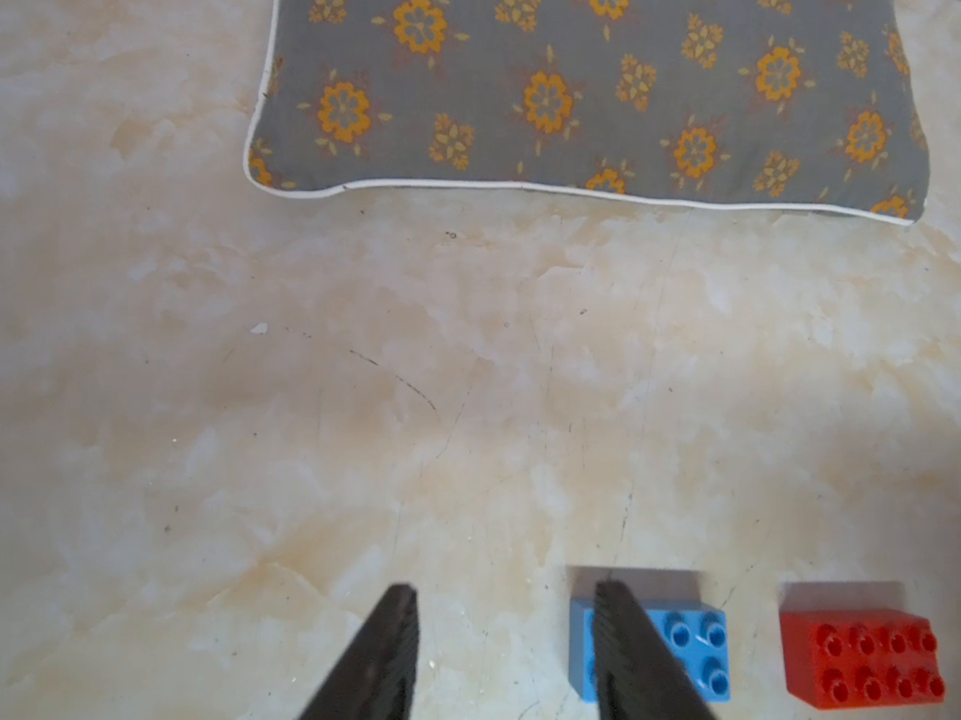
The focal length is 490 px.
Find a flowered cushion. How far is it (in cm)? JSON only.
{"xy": [632, 54], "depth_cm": 22.6}
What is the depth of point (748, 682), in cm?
22.1
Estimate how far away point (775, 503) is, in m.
0.244
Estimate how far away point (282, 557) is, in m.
0.200
